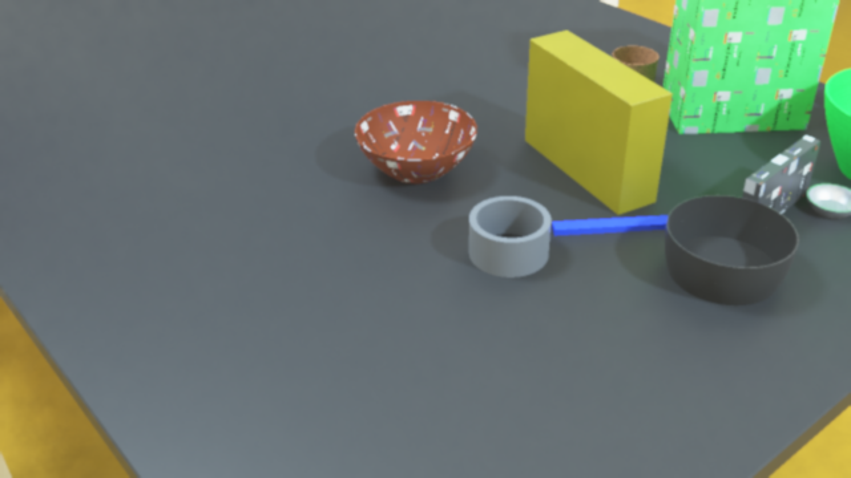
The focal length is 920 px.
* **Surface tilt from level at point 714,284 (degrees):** 82
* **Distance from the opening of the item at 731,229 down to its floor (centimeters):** 5.2
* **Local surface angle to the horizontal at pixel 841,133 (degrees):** 71
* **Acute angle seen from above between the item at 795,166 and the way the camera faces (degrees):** 47
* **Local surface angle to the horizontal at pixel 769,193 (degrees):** 90
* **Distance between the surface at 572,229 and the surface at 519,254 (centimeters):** 10.8
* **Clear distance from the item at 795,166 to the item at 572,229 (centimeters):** 6.5
